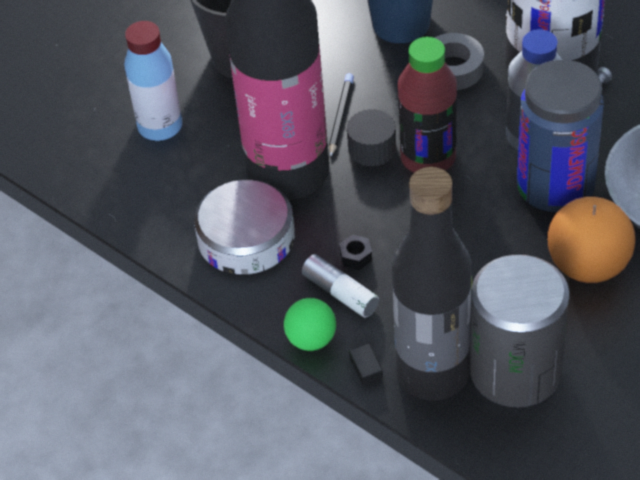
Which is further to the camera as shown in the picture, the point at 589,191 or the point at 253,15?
the point at 589,191

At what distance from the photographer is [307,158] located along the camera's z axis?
1451mm

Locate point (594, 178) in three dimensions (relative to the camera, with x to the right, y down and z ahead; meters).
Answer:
(0.238, -0.053, 1.444)

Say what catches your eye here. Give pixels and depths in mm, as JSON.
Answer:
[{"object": "jar", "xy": [559, 134], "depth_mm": 1373}]

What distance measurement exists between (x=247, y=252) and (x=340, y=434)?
34.15 inches

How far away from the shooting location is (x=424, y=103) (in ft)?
4.667

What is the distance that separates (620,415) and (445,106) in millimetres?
307

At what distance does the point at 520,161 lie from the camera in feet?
4.714

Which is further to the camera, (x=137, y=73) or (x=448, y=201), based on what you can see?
(x=137, y=73)

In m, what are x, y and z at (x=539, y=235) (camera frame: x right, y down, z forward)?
(0.190, -0.004, 1.441)

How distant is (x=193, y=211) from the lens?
1.482 m

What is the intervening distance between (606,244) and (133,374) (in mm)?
1093

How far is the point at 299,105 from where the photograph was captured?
55.03 inches

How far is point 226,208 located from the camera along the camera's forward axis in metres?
1.435

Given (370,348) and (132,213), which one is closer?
(370,348)

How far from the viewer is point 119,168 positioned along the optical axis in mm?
1520

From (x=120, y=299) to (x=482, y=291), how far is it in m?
1.207

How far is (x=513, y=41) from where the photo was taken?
1.530 metres
